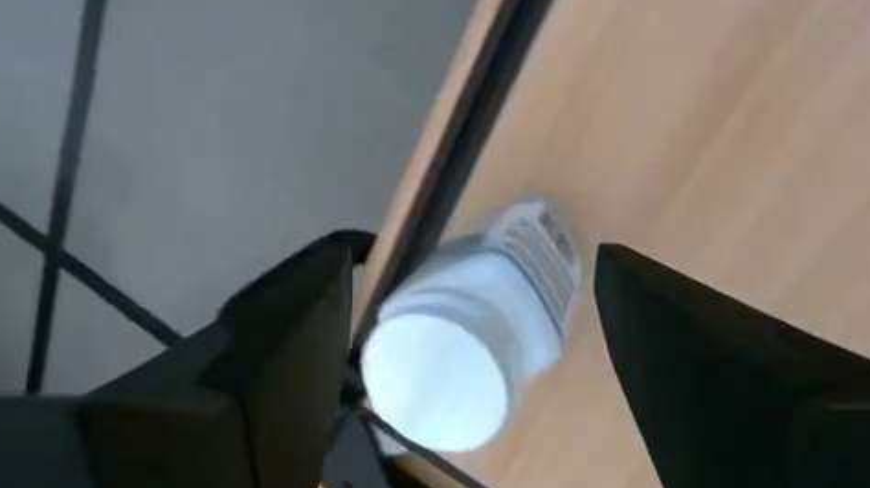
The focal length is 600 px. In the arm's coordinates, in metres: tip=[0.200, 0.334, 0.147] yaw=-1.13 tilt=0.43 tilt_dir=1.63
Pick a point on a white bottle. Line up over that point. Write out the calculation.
White bottle: at (467, 338)
Spot straight below the gripper: (565, 173)
Offset right in the image ≈ -0.009 m
Offset up in the image ≈ -0.026 m
Image right, in the arm's axes = (cos(yaw), sin(yaw)) = (cos(-1.13), sin(-1.13)) = (0.427, -0.904)
Image up, in the arm's axes = (-sin(yaw), cos(yaw)) = (0.904, 0.427)
Move = offset right * image right + offset up * image up = -0.009 * (0.427, -0.904) + (-0.026) * (0.904, 0.427) = (-0.027, -0.003) m
New position = tip + move = (0.200, 0.334) + (-0.027, -0.003) = (0.173, 0.331) m
Distance to move = sqrt((-0.027)^2 + (-0.003)^2) = 0.027 m
Lined up already (within 0.02 m)? 0.027 >= 0.02, so no
